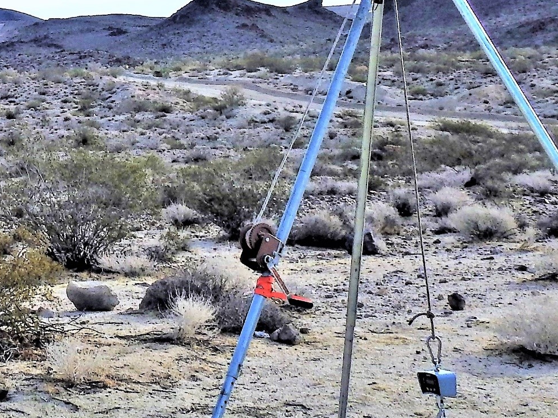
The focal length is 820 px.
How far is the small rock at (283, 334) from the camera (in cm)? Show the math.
Edges: (269, 334), (301, 340)
Real size: about 30.3 cm
Size in pixels = sqrt((301 - 269)^2 + (340 - 334)^2) = 33 px
Distance from the camera = focal length * real size / size in pixels = 820 * 30.3 / 33 = 752.9 cm
